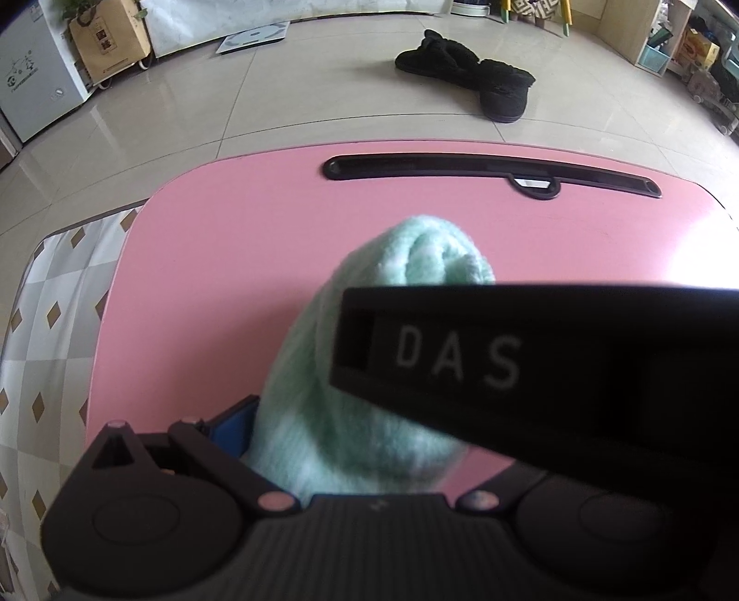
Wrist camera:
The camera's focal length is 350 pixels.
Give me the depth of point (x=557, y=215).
19.9 centimeters
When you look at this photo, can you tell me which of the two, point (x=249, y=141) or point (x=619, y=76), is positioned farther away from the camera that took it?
point (x=619, y=76)
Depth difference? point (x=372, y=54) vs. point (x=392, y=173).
57.3 centimeters
